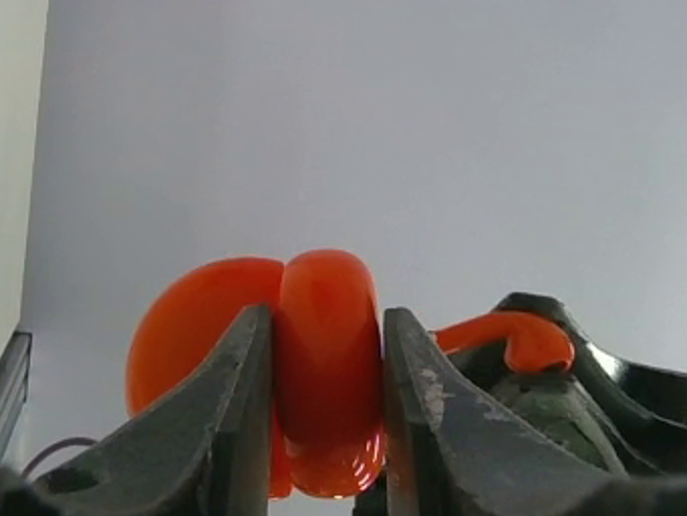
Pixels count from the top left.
(1) At what distance from the camera does pixel (291, 450) appear?
(A) 37.0 cm (B) 59.4 cm (C) 23.1 cm (D) 14.4 cm
Solution: (D) 14.4 cm
(2) Pixel (99, 45) nearer to the lens than pixel (641, 414)?
(A) No (B) Yes
Solution: (A) No
(3) Is pixel (500, 446) less than 10 cm out from the lens?
(A) No (B) Yes
Solution: (B) Yes
(4) How far away from the viewer does pixel (117, 174) sit?
(A) 303.0 cm (B) 191.7 cm (C) 76.8 cm (D) 121.3 cm
Solution: (C) 76.8 cm
(5) depth from camera for pixel (188, 315)
(A) 16.3 cm (B) 24.3 cm
Solution: (A) 16.3 cm
(6) What distance separates pixel (198, 192) from the camera?
(A) 41.9 cm (B) 78.8 cm
Solution: (B) 78.8 cm
(7) dist pixel (500, 446) to pixel (117, 174)?
(A) 73.1 cm (B) 277.3 cm (C) 142.3 cm (D) 540.1 cm
Solution: (A) 73.1 cm
(8) What distance separates pixel (188, 315) from pixel (291, 450)?
(A) 2.0 cm (B) 3.7 cm (C) 1.1 cm (D) 0.6 cm
Solution: (B) 3.7 cm
